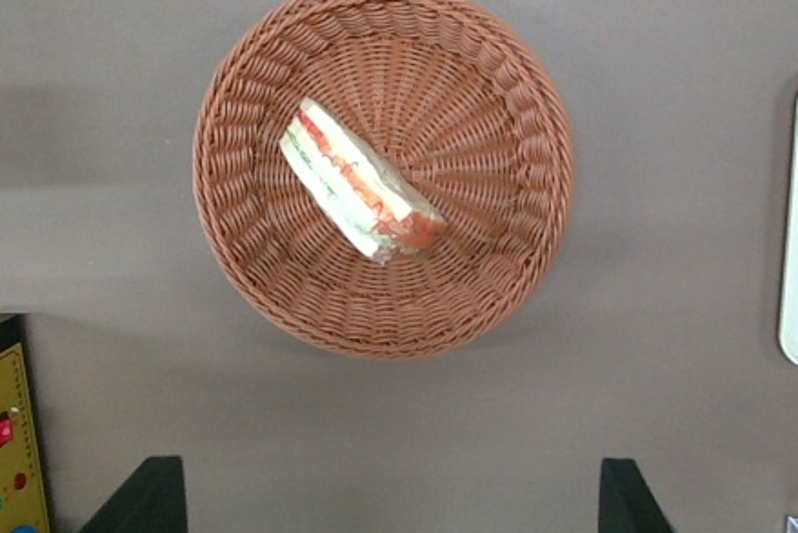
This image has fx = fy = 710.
if the hand moves 800 millimetres straight ahead, does it still fall short of the sandwich at pixel <360, 182>
No
Need to align with the sandwich at pixel <360, 182>: what's my horizontal and vertical correction?
The gripper is lined up with the sandwich at pixel <360, 182> once it moves 49 millimetres left and 38 millimetres up.
Along the gripper's axis, how far is the basket at pixel <255, 279> ahead of the jaws?
Looking down the gripper's axis, the fingertips are behind the basket at pixel <255, 279> by 407 millimetres.
Q: lateral offset of the basket at pixel <255, 279> from the end effector's fingertips.
To be in line with the basket at pixel <255, 279>, the fingertips should slide 144 millimetres left.
